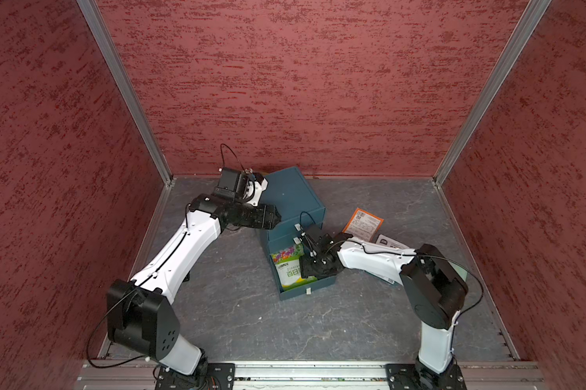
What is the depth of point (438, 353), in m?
0.59
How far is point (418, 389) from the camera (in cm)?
73.9
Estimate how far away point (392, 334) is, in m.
0.83
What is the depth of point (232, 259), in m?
0.99
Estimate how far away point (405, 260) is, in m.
0.54
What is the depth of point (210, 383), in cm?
74.3
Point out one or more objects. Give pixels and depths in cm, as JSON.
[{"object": "aluminium base rail", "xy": [256, 381], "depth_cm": 76.7}]
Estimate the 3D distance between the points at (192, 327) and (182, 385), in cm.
16.9
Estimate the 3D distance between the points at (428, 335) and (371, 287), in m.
0.34
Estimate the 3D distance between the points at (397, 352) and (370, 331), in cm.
8.5
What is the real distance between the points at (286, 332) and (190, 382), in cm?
28.0
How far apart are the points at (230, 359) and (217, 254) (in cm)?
34.1
